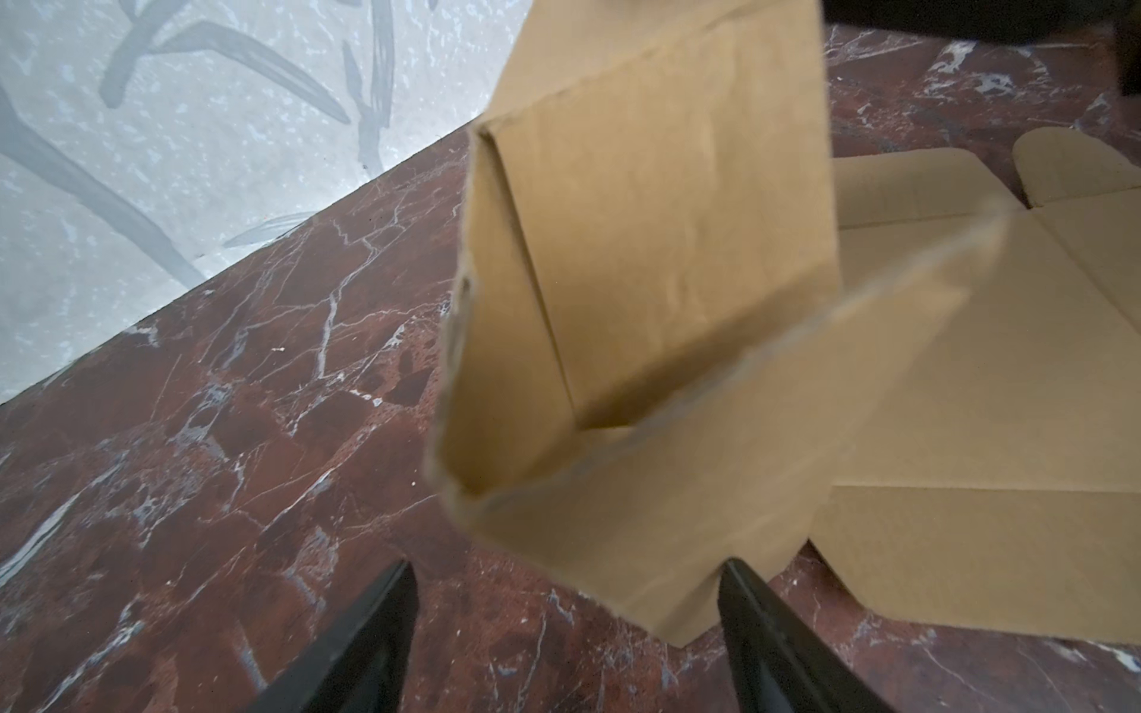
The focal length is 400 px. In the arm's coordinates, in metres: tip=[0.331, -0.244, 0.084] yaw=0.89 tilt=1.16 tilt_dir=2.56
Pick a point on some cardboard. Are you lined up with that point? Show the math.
Cardboard: at (976, 523)
Where the gripper would land if it went straight down: (612, 630)
Gap right in the image ≈ 0.134 m
Gap up in the image ≈ 0.025 m
Image right, in the arm's axes = (cos(yaw), sin(yaw)) = (cos(0.89), sin(0.89)) = (0.629, 0.777)
Image up, in the arm's axes = (-sin(yaw), cos(yaw)) = (-0.777, 0.629)
Move = gap right * image right + gap up * image up = 0.134 * (0.629, 0.777) + 0.025 * (-0.777, 0.629) = (0.065, 0.120) m
Target = tip + move = (0.331, -0.244) + (0.065, 0.120) = (0.396, -0.124) m
Length of the move = sqrt(0.065^2 + 0.120^2) = 0.136 m
Lined up (within 0.02 m)? 0.136 >= 0.02, so no
